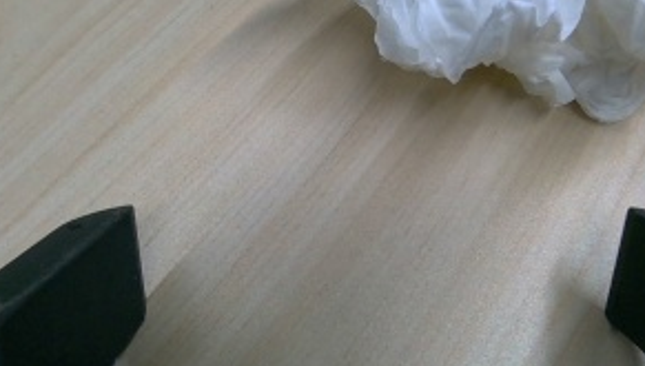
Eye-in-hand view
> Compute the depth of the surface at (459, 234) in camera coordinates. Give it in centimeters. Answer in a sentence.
The surface at (459, 234) appears at a camera distance of 10.3 cm.
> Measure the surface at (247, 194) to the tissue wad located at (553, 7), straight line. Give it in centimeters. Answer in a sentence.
Taking depth into account, the surface at (247, 194) and the tissue wad located at (553, 7) are 7.3 cm apart.
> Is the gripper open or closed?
The gripper is open, with its two fingers wide apart.
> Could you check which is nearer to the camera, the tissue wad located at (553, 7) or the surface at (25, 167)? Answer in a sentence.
Of the tissue wad located at (553, 7) and the surface at (25, 167), the one in front from the camera's view is the tissue wad located at (553, 7).
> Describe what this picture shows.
Two dark gripper fingers are seen above a light wood-grain surface, with a crumpled, thin white material at the top right.
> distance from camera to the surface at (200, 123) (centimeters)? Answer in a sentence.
Looking through the camera, the surface at (200, 123) is about 11.8 cm away.
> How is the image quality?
The image is a bit soft and grainy, but the main things in it are easy to make out.
